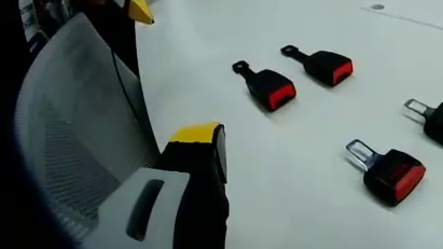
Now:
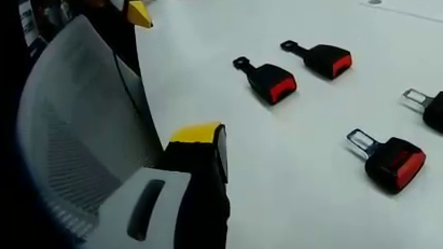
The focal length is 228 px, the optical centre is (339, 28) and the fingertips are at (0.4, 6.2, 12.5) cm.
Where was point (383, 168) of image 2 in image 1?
[382, 181]
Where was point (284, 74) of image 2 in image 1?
[283, 81]
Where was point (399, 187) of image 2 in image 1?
[397, 199]
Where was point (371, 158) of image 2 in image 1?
[370, 170]
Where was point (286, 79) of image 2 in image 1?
[285, 85]
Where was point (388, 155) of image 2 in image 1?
[387, 168]
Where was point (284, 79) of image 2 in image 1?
[283, 85]
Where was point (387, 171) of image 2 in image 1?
[386, 184]
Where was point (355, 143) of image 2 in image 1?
[354, 154]
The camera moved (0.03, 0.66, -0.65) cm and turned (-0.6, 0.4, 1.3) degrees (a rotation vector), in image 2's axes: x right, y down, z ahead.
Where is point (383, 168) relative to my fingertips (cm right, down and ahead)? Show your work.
Match in image 1: (382, 181)
Lens distortion: too large to triangulate
Estimated depth ≈ 18.2 cm
Right of the camera ≈ 4.1 cm
Down from the camera ≈ 13.1 cm
Offset = (right, down, depth) − fingertips = (4.1, 13.1, 18.2) − (0.4, 6.2, 12.5) = (3.7, 6.9, 5.7) cm
Between the fingers? no
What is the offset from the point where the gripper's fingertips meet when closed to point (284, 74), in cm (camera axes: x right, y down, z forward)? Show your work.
Match in image 1: (283, 81)
Lens distortion: small
With the camera's turn undone = (283, 81) rotated by (0.6, -0.4, -1.3) degrees = (283, 80)
Shift in y = 80 − 74 = 6 px, too small to triangulate
Estimated depth ≈ 32.1 cm
Right of the camera ≈ -8.2 cm
Down from the camera ≈ 6.7 cm
Offset = (right, down, depth) − fingertips = (-8.2, 6.7, 32.1) − (0.4, 6.2, 12.5) = (-8.6, 0.5, 19.6) cm
Between the fingers? no
